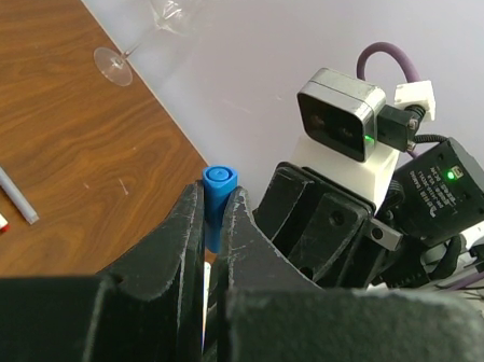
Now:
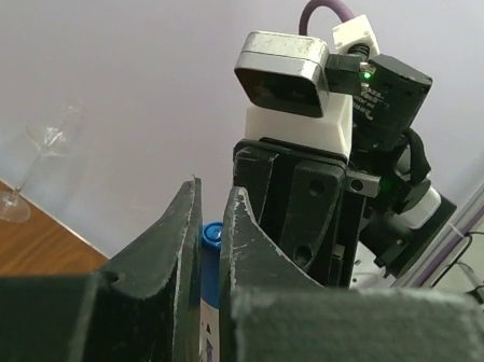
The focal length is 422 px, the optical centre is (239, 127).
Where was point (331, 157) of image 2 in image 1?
moved
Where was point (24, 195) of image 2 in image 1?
[129, 61]
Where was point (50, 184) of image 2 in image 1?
[154, 56]
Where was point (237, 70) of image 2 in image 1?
moved
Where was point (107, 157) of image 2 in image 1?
[215, 46]
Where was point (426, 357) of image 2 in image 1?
on the gripper
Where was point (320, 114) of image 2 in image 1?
moved
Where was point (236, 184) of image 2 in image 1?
moved
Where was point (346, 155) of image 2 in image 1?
moved
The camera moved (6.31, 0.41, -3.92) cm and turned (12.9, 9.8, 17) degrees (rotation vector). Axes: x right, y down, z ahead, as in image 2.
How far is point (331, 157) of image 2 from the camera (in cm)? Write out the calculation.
Match in image 1: it moved, so can't triangulate
Estimated depth ≈ 21.8 cm
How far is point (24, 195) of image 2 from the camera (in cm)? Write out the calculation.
Match in image 1: (129, 61)
Lens distortion: small
Corrected for the turn = (129, 61) rotated by (-12.9, -9.8, -17) degrees = (47, 203)
Disparity in x = 47 - 24 = 23 px
Pixels from centre = 47 - 239 = -192 px
Depth = (focal length * move right - pixels from centre * move ahead) / disparity = (422 * 6.31 - (-192) * (-3.92)) / 23 = (2662.82 - 752.64) / 23 = 1910.18 / 23 = 83.1 cm
